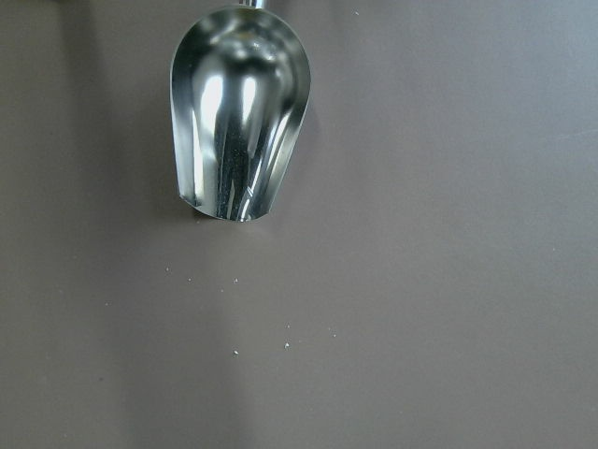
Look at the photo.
depth at the metal scoop located at (239, 112):
12 inches
camera depth of the spot at (329, 399):
13 inches
camera range to the spot at (385, 35):
13 inches
the spot at (239, 137) observed depth:
12 inches
the metal scoop located at (239, 112) to the spot at (425, 331) dist:
9 inches
